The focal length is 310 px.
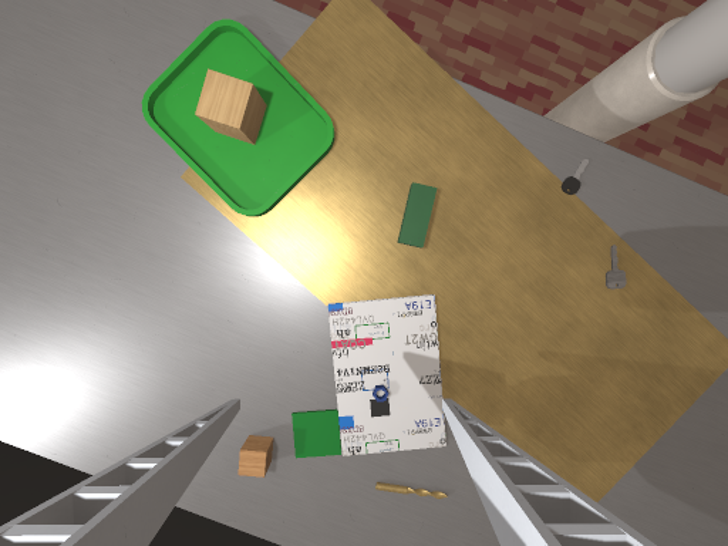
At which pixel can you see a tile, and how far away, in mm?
(316, 432), 379 mm

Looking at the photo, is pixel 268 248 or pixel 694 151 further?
pixel 694 151

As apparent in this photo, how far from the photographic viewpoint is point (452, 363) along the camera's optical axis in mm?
379

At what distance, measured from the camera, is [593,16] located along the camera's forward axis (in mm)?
1093

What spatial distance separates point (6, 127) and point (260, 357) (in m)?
0.390

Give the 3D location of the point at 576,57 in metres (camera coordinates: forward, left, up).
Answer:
(1.101, -0.743, 0.753)

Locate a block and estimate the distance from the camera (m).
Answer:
(417, 215), 0.351 m

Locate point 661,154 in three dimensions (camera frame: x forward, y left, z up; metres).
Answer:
(1.123, -1.062, 0.423)

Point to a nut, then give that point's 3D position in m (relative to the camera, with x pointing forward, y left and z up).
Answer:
(383, 397), at (0.364, -0.022, -0.144)

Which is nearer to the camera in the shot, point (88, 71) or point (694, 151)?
point (88, 71)

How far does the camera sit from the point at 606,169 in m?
0.368

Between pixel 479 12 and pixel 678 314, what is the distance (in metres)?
1.189

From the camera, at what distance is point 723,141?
1122 millimetres

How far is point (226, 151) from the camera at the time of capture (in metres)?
0.359

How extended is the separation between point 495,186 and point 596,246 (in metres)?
0.140

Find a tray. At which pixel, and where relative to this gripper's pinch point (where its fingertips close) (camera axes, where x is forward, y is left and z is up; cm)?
[229,158], offset (22.7, 14.4, 18.6)

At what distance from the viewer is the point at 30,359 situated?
0.374 m

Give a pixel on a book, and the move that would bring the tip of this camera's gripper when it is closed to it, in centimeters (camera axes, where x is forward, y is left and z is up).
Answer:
(393, 361), offset (23.5, -4.4, -4.9)

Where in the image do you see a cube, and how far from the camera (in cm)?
(231,107), 31.1 cm

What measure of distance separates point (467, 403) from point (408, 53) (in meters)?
0.415

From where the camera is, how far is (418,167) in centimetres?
36.5

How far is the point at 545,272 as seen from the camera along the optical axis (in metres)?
0.373
